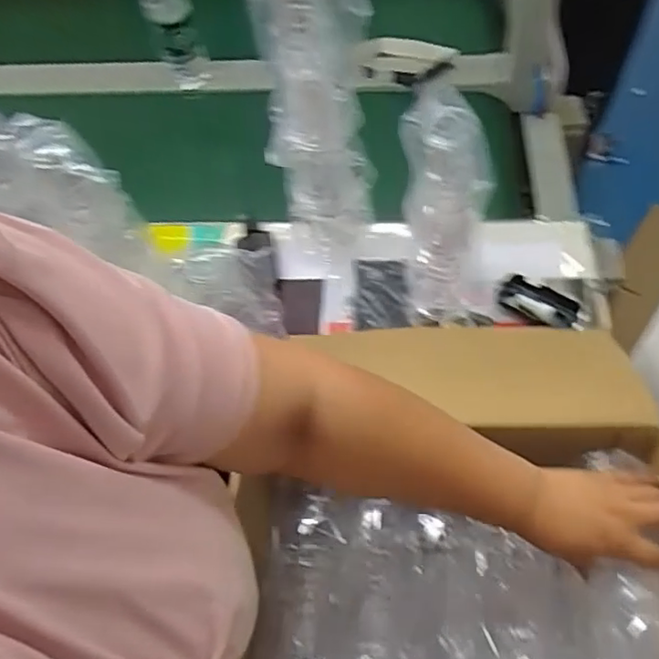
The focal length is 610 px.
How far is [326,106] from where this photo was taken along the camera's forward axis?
2.101 feet

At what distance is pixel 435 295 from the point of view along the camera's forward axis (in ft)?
2.64

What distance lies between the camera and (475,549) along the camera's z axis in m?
0.56

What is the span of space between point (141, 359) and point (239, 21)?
118.4 centimetres

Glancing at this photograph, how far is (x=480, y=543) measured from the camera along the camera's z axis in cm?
56.3

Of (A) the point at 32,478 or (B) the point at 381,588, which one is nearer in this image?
(A) the point at 32,478

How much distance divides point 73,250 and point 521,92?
97.5cm

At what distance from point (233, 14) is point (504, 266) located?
2.773ft

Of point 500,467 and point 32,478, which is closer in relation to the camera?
point 32,478

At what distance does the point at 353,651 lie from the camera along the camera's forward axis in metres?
0.53

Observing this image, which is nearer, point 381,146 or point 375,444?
point 375,444

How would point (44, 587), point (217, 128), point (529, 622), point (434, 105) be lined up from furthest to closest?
point (217, 128), point (434, 105), point (529, 622), point (44, 587)

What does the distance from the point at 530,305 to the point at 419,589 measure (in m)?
0.40

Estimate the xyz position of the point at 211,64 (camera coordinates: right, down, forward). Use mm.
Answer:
(-202, -462, 1129)

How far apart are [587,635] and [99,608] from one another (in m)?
0.42

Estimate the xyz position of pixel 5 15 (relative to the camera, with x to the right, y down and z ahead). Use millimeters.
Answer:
(-778, -756, 1622)

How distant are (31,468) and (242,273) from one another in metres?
0.43

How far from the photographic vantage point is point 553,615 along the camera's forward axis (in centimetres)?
51.7

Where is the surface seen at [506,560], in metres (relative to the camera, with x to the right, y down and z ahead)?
(0.167, 0.219, 0.550)

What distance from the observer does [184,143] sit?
3.970 feet

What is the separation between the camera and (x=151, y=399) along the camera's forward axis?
0.980ft

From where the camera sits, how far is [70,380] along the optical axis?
265 mm

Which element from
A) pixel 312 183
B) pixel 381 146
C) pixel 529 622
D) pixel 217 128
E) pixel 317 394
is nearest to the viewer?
pixel 317 394
